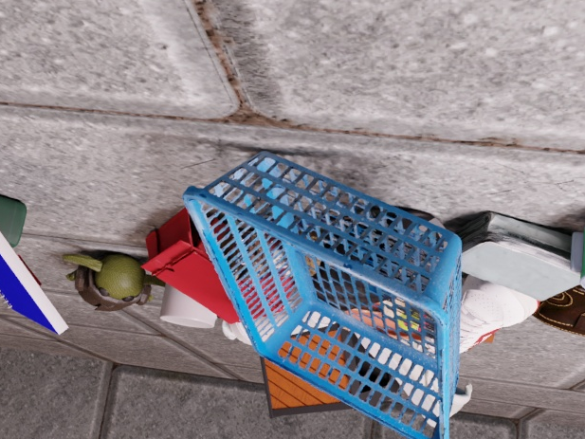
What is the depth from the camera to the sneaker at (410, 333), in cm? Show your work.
Opposite edges: (371, 305), (460, 410)
Real span parallel to the image plane ≈ 21.3 cm
Span in pixels = √((460 − 371)² + (410 − 305)²) = 138 px
Focal length ≈ 870 px
Depth = focal length × real span ÷ span in pixels = 870 × 21.3 ÷ 138 = 134.3 cm
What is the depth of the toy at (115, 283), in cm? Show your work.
Opposite edges: (73, 283), (164, 283)
Real span parallel to the image plane ≈ 14.1 cm
Span in pixels = 164 − 73 = 91 px
Depth = focal length × real span ÷ span in pixels = 870 × 14.1 ÷ 91 = 134.8 cm
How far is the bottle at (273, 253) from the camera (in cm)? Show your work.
Opposite edges: (222, 248), (318, 258)
Real span parallel to the image plane ≈ 11.1 cm
Span in pixels = √((318 − 222)² + (258 − 248)²) = 97 px
Depth = focal length × real span ÷ span in pixels = 870 × 11.1 ÷ 97 = 99.6 cm
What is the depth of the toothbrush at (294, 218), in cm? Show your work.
Opposite edges: (250, 213), (380, 213)
Real span parallel to the image plane ≈ 14.3 cm
Span in pixels = 380 − 250 = 130 px
Depth = focal length × real span ÷ span in pixels = 870 × 14.3 ÷ 130 = 95.7 cm
